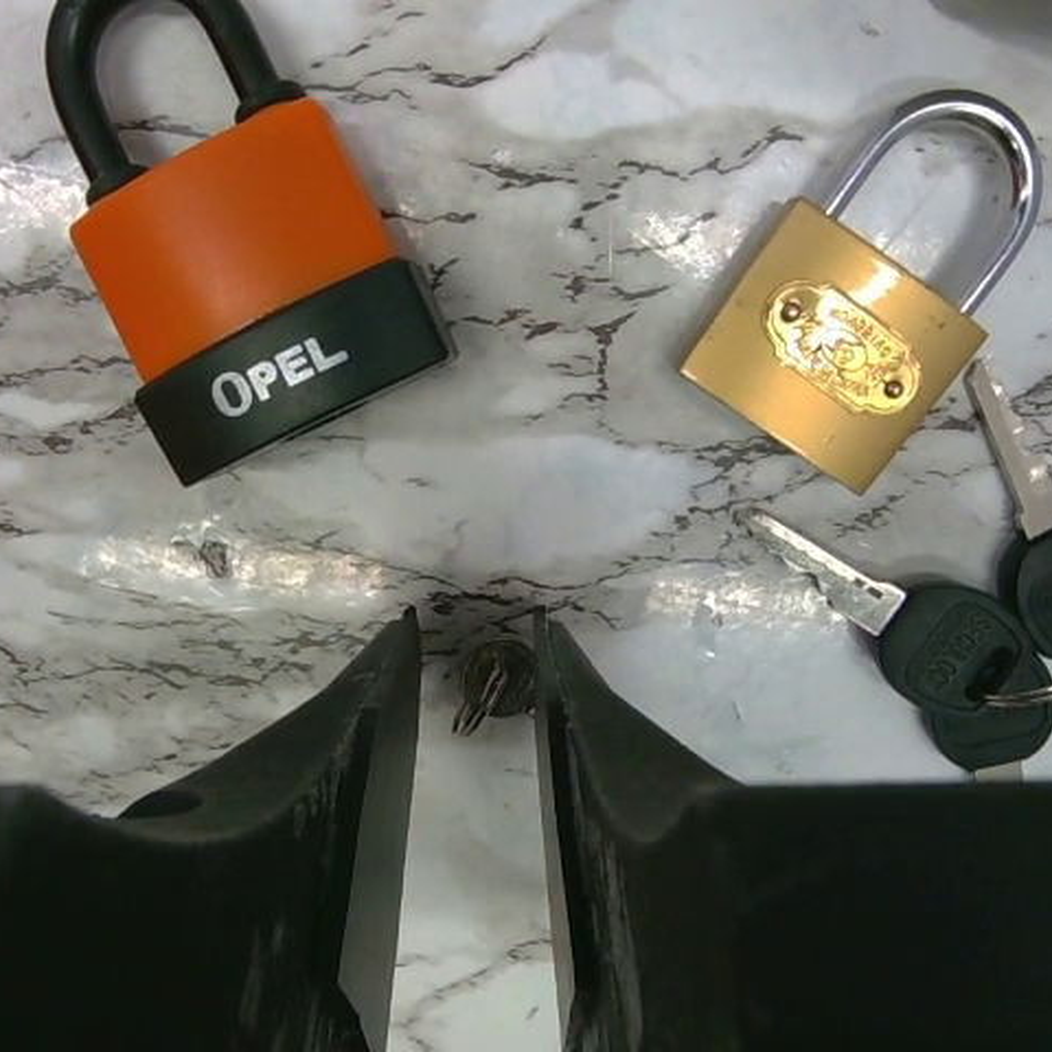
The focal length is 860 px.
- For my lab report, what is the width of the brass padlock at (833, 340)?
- About 0.036 meters, judging by the image.
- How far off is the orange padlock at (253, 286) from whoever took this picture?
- Around 0.118 meters.
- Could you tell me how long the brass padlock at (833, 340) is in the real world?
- It's about 0.057 meters long.
